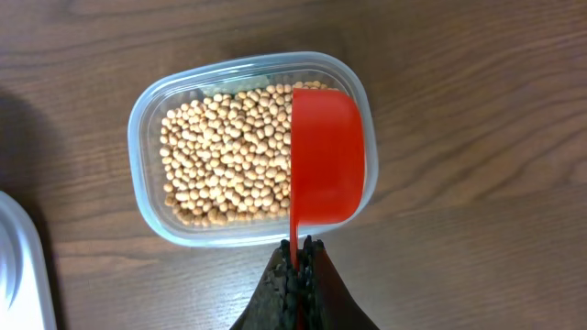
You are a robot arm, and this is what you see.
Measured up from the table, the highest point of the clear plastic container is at 74 millimetres.
